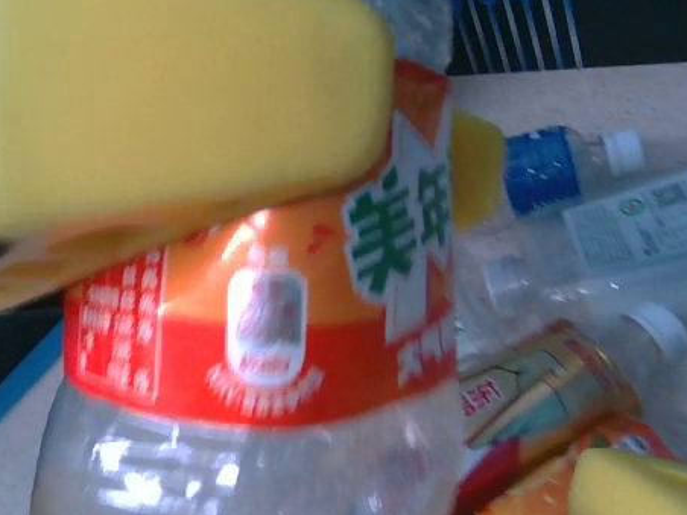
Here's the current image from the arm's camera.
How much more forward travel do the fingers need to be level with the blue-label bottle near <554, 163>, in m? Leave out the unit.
0.330
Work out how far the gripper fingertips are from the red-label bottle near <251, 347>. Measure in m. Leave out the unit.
0.039
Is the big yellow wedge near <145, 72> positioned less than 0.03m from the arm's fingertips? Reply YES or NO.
NO.
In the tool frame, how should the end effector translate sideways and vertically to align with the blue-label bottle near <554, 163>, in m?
0.196 right, then 0.049 down
